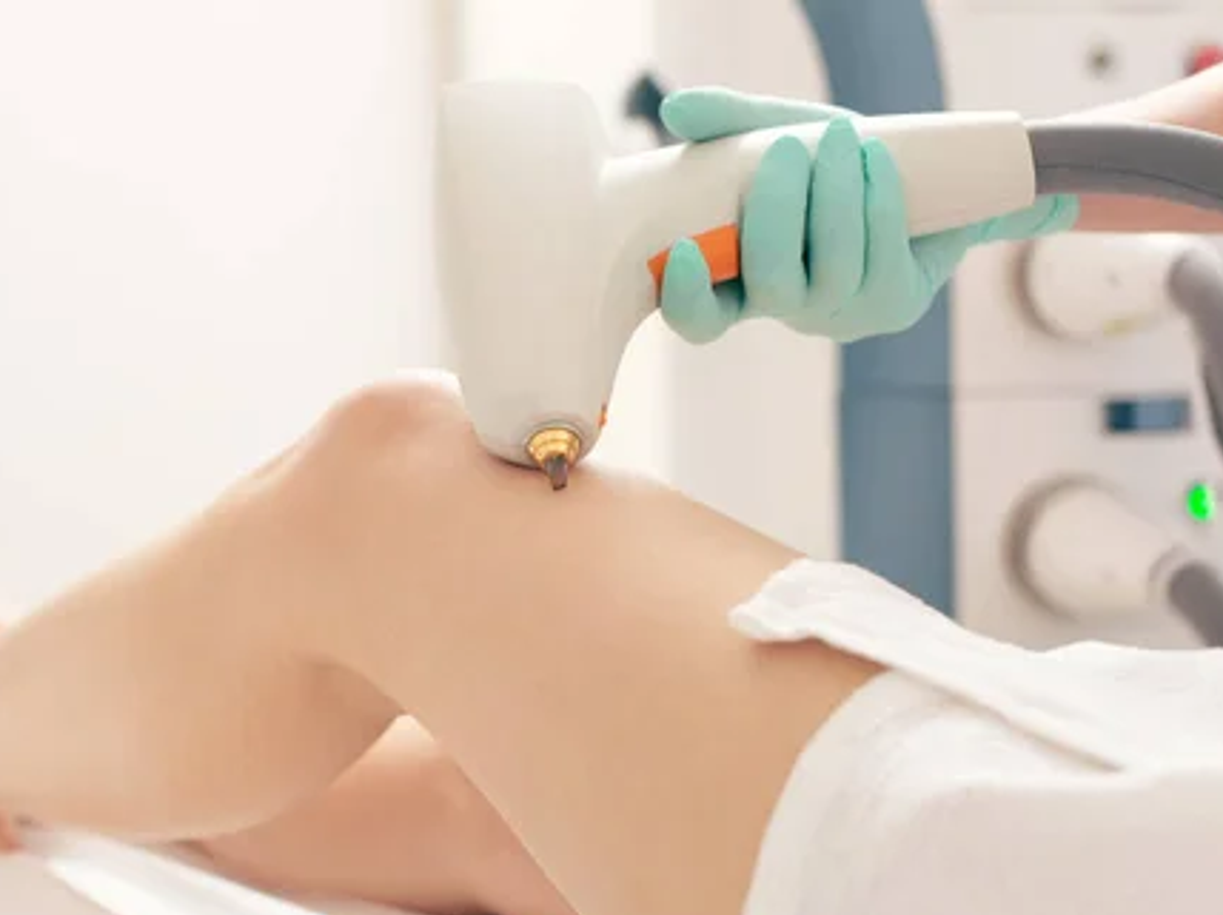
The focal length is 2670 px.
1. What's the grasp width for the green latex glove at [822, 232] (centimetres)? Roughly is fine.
I'd say 9 centimetres.
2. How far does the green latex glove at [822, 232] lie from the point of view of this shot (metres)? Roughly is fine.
Somewhere near 1.00 metres.
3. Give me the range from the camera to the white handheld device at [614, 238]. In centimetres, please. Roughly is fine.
Roughly 99 centimetres from the viewpoint.
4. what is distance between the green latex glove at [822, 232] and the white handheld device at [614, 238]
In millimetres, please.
I'd say 80 millimetres.
